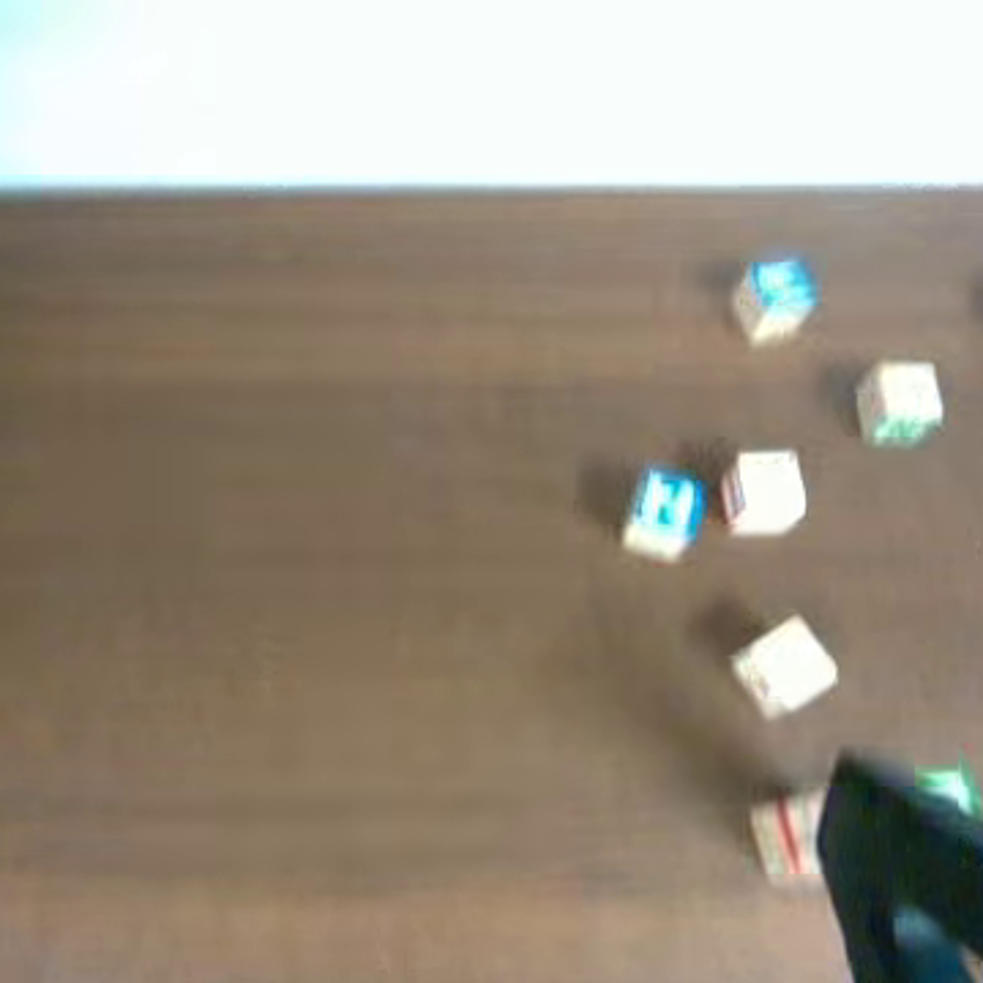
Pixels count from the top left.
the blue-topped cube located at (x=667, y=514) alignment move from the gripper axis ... right 0.139 m, then down 0.135 m
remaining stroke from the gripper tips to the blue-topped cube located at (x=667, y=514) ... 0.328 m
